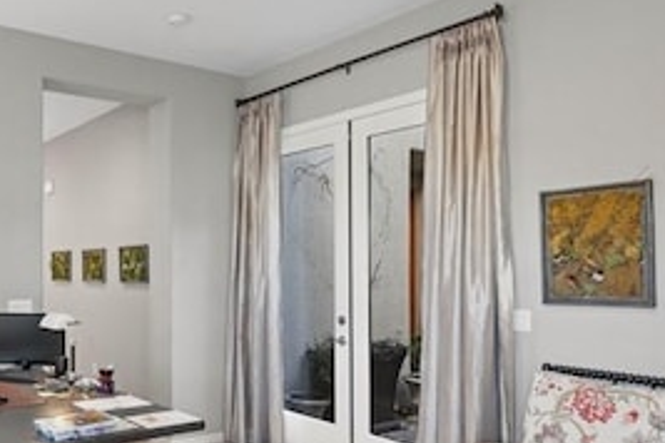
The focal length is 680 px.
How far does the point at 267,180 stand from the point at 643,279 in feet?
8.24

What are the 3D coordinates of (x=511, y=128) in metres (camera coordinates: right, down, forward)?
(0.85, -0.46, 3.80)

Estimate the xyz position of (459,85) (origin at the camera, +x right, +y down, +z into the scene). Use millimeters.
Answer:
(621, -715, 3946)

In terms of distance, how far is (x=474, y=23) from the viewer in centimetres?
391

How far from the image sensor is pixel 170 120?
4.96 metres

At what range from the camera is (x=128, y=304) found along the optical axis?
5.90m

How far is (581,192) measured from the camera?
3544 mm

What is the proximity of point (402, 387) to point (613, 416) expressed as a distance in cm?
150

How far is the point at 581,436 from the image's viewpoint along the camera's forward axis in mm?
3124

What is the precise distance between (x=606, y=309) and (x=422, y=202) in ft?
3.97

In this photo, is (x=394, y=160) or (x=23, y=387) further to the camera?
(x=394, y=160)

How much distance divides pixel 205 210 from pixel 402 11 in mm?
1963

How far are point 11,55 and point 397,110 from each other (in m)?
2.43

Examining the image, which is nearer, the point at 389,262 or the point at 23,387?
the point at 23,387

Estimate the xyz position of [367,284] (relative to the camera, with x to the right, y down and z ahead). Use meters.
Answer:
(0.18, 0.42, 4.53)

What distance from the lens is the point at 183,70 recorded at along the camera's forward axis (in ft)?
16.6

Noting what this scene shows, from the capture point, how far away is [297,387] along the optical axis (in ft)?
16.2

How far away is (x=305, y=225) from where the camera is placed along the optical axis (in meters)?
4.94

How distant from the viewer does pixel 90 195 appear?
6.44 meters

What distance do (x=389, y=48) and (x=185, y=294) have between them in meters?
2.22
